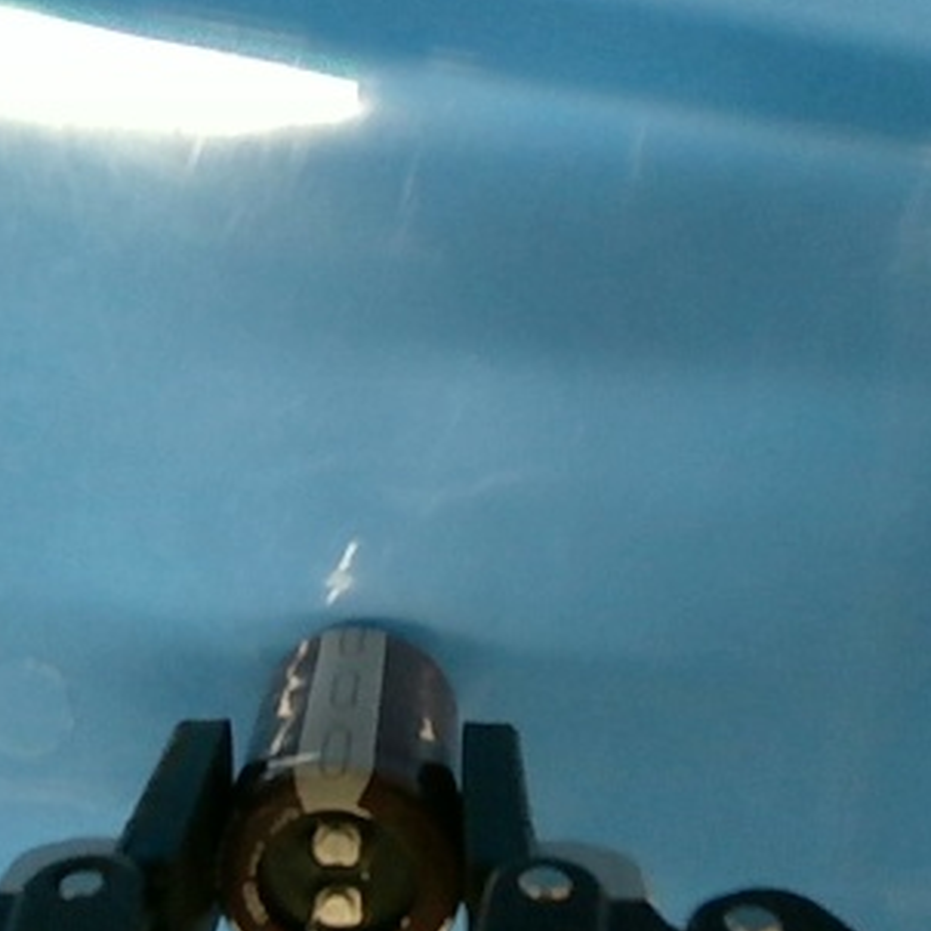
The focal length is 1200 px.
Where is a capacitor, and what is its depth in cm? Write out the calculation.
Position in the image: (340, 852)
Endpoints: (235, 803), (457, 803)
Size in the image = 457 - 235 = 222 px
Real size ≈ 2.6 cm
Distance from the camera = focal length · real size / size in the image = 1200 · 2.6 / 222 = 14.1 cm
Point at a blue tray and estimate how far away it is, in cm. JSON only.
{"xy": [41, 241], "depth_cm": 17.6}
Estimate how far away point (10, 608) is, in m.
0.187
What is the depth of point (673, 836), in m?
0.190
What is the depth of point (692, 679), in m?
0.185
